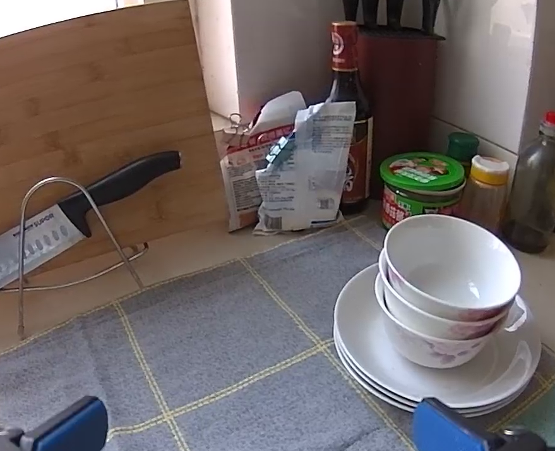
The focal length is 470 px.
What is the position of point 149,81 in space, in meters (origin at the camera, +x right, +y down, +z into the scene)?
(-0.130, -0.153, 0.464)

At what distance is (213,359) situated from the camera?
40.4 cm

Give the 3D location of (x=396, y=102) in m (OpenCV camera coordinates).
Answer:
(0.151, -0.160, 0.581)

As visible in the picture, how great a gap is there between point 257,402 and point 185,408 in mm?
60

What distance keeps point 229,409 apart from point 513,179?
0.420m

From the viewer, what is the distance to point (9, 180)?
417mm

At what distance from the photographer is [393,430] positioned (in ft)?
1.085

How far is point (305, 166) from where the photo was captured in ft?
1.798

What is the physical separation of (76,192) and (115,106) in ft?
0.315

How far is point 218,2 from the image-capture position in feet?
1.812

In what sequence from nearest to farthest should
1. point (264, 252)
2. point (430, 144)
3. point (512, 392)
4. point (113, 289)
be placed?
point (512, 392) → point (113, 289) → point (264, 252) → point (430, 144)

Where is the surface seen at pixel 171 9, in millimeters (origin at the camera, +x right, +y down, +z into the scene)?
(-110, -235, 462)

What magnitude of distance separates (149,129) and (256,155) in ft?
0.504

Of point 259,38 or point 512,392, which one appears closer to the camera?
point 512,392

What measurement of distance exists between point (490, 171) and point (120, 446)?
1.583ft

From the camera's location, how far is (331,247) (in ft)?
1.794

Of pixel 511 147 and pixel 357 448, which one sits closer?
pixel 357 448

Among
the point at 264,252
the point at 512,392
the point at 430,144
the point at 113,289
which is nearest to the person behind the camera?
the point at 512,392

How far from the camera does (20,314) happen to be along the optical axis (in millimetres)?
438

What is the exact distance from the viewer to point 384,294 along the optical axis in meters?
0.348

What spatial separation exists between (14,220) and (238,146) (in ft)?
0.913

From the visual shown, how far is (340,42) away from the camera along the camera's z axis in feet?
1.699

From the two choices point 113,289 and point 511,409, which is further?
point 113,289
